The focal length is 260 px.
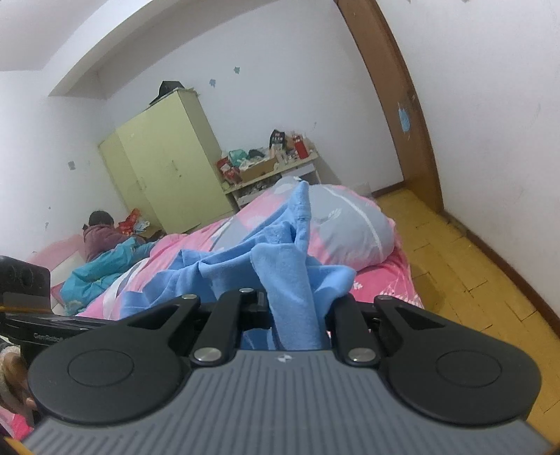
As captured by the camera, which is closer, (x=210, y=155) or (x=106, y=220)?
(x=106, y=220)

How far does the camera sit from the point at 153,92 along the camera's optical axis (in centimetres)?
233.8

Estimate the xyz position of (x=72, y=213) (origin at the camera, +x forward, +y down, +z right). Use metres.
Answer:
(1.664, -0.068, -1.787)

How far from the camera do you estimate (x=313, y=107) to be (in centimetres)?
233.1

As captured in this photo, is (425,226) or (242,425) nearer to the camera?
(242,425)

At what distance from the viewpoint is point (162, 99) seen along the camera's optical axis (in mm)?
1953

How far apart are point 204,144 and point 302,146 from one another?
0.879 m

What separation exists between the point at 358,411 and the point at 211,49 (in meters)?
2.855

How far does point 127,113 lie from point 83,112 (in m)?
0.568

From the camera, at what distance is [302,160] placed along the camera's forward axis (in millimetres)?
2225

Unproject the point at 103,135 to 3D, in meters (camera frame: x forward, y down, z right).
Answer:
(2.250, -0.941, -1.990)

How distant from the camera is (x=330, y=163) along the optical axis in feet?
8.328

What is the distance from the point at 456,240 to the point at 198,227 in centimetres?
215.1

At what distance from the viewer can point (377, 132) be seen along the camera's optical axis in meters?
2.386

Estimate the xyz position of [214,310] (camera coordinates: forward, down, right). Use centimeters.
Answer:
(8.0, 2.9, -2.3)

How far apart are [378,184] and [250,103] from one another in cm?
153.6

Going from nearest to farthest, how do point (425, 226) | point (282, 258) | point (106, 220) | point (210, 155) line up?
point (282, 258), point (106, 220), point (425, 226), point (210, 155)

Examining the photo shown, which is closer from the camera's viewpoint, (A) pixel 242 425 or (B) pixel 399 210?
(A) pixel 242 425

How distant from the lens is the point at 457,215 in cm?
155.0

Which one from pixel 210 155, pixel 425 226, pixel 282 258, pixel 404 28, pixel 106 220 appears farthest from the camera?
pixel 210 155

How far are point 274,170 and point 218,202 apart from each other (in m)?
0.568

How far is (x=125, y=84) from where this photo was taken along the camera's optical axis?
2.294 m

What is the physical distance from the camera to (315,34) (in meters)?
2.031
